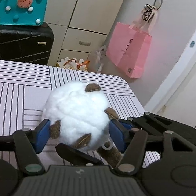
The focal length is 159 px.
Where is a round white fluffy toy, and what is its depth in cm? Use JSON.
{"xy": [77, 111], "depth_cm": 14.9}
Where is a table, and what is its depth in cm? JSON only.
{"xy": [9, 90], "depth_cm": 27.1}
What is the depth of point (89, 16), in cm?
106.2
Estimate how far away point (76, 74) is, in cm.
38.6
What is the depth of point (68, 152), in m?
0.15
